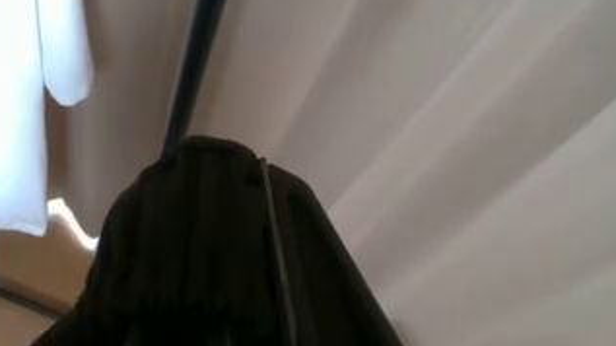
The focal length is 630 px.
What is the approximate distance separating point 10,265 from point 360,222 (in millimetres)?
721

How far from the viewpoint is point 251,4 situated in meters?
0.667

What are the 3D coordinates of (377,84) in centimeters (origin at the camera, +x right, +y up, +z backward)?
(7.4, 9.9, -73.8)

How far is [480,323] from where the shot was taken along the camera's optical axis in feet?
3.783

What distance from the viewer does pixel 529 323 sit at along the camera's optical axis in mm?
1101

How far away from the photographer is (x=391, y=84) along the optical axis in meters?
0.732

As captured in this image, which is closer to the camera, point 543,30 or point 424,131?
point 543,30

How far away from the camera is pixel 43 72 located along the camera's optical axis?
0.700 meters

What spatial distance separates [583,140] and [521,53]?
14.2 centimetres

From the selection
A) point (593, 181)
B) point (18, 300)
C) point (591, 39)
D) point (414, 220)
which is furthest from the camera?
point (18, 300)

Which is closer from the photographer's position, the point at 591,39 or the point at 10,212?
the point at 591,39

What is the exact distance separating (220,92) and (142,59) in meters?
0.126

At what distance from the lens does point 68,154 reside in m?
1.010

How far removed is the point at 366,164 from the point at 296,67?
0.186 m

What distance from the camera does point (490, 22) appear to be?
633 millimetres

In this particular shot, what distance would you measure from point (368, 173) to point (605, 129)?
0.947 ft

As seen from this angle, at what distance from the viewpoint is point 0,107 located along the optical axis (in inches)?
28.23

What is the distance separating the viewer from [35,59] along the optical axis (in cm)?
68.3

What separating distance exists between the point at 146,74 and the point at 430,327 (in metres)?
0.722

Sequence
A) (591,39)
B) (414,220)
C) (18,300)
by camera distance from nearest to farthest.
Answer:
(591,39), (414,220), (18,300)

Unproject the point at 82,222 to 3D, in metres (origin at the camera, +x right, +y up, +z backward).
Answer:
(-0.457, -0.098, -1.221)

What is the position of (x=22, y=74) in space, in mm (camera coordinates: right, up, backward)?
(-331, 117, -695)

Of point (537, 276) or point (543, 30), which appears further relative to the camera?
point (537, 276)
